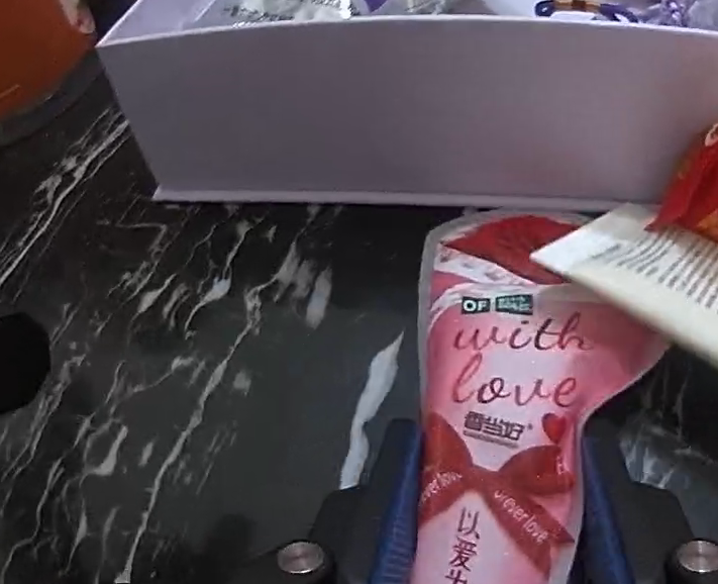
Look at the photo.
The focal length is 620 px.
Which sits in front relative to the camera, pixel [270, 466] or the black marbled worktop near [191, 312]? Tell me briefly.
Pixel [270, 466] sits closer.

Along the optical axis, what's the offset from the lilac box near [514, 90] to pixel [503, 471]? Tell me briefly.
Something like -0.028 meters.

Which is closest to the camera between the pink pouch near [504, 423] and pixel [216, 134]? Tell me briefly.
The pink pouch near [504, 423], I think.

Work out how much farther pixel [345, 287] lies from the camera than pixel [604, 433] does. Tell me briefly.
About 0.054 meters.

